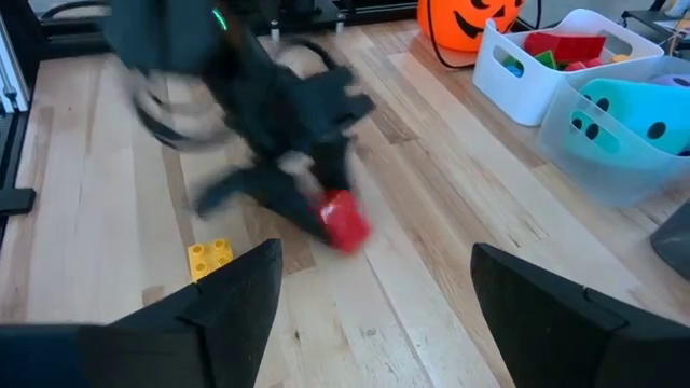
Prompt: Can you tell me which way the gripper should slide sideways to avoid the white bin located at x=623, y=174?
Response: left

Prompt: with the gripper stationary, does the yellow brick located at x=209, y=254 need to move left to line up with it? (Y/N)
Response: N

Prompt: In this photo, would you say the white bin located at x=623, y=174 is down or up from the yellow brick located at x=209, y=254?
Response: up

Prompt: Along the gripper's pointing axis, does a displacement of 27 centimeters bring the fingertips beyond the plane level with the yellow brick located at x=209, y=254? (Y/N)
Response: Y

